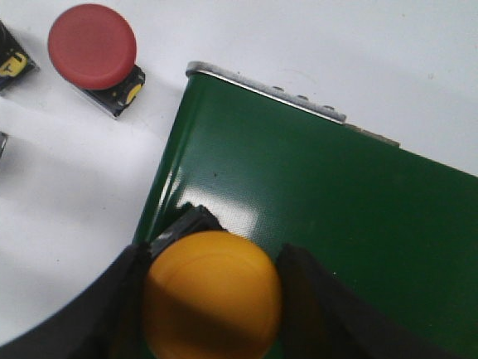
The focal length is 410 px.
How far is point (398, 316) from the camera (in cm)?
20.7
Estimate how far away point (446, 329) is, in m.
0.211
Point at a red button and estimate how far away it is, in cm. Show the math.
Location: (92, 41)
Opposite edges: (48, 46), (136, 46)
Size in the image = 136 - 48 = 88 px
Physical size: about 3.8 cm
Depth = focal length * physical size / size in the image = 410 * 3.8 / 88 = 17.7 cm
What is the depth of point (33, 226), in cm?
24.8
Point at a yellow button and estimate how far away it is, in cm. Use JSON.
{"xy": [211, 296], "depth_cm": 10.4}
